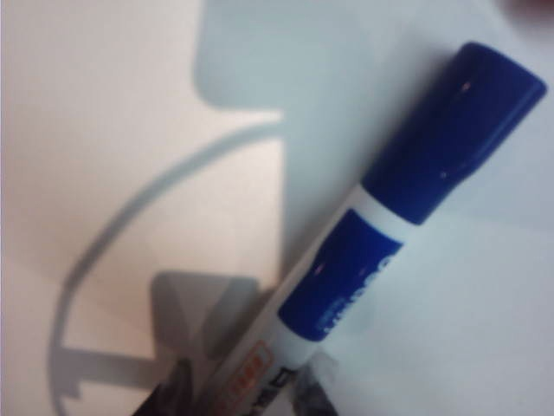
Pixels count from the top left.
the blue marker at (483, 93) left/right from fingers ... Right 4.2cm.
